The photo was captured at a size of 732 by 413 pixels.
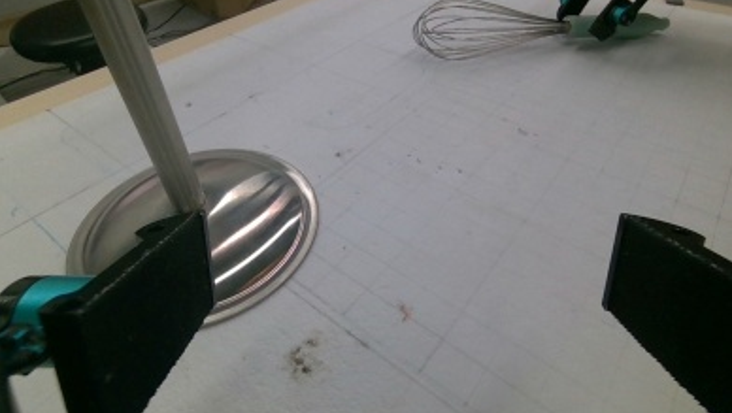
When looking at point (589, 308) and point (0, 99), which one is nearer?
point (589, 308)

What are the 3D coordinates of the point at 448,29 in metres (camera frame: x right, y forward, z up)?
(0.094, 0.466, 0.203)

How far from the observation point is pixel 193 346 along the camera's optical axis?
0.654ft

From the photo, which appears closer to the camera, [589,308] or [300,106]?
[589,308]

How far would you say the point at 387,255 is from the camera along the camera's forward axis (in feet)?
0.782

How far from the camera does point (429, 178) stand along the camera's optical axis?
286 mm

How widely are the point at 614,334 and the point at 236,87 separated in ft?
1.137

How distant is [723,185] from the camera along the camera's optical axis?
277 mm

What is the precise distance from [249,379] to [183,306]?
0.124 meters

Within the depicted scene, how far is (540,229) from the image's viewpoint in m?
0.251

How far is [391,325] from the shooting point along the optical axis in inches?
8.14

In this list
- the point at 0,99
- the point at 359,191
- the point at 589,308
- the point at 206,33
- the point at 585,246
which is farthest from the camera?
the point at 0,99

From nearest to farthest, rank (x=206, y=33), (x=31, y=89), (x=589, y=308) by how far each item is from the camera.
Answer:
(x=589, y=308)
(x=206, y=33)
(x=31, y=89)

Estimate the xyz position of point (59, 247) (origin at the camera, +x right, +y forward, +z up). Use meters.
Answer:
(-0.184, 0.245, -0.025)

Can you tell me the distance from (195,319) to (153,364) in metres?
0.015

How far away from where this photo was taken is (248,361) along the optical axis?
0.638 ft

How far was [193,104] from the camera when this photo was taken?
1.173ft

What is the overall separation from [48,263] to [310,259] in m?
0.153

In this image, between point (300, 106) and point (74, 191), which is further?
point (300, 106)

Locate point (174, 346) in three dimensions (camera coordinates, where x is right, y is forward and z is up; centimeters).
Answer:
(-3.6, 7.7, -2.6)

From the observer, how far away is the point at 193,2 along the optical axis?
7.074 feet

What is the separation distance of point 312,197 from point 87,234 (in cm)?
13.8

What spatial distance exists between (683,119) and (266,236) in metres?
0.345
